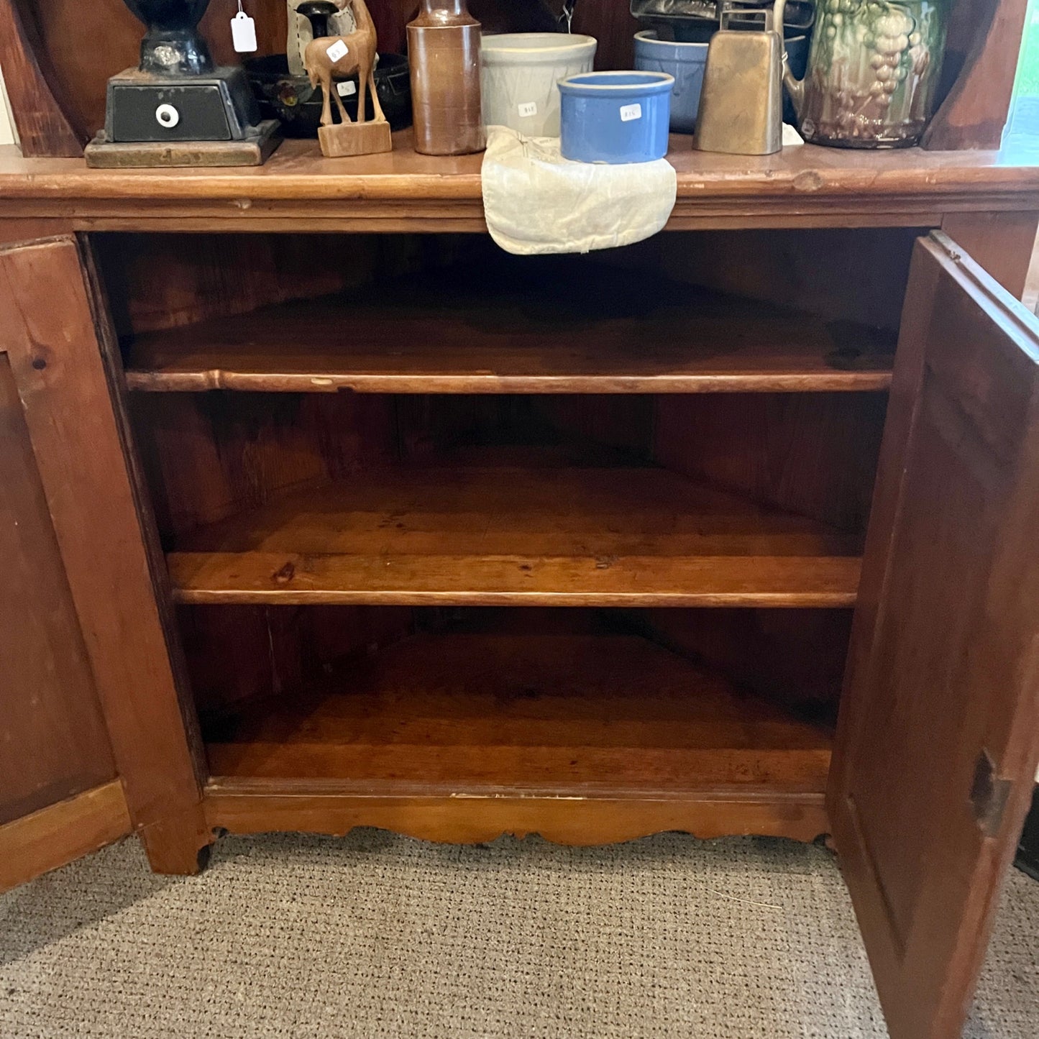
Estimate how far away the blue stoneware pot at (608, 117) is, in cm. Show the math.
Endpoints: (560, 117), (669, 117)
Real size ≈ 10.8 cm
Size in pixels = 669 − 560 = 109 px
Focal length ≈ 950 px
Distance from the camera = focal length × real size / size in pixels = 950 × 10.8 / 109 = 94.1 cm
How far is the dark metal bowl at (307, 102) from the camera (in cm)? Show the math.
Endpoints: (253, 94), (410, 92)
Real size ≈ 17.9 cm
Size in pixels = √((410 − 253)² + (94 − 92)²) = 157 px
Distance from the camera = focal length × real size / size in pixels = 950 × 17.9 / 157 = 108.3 cm
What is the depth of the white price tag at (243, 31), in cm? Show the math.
Endpoints: (240, 4), (245, 52)
Real size ≈ 5.2 cm
Size in pixels = √((245 − 240)² + (52 − 4)²) = 48 px
Distance from the camera = focal length × real size / size in pixels = 950 × 5.2 / 48 = 102.9 cm
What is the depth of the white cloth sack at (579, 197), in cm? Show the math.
Endpoints: (481, 169), (673, 208)
Real size ≈ 19.1 cm
Size in pixels = √((673 − 481)² + (208 − 169)²) = 196 px
Distance from the camera = focal length × real size / size in pixels = 950 × 19.1 / 196 = 92.6 cm
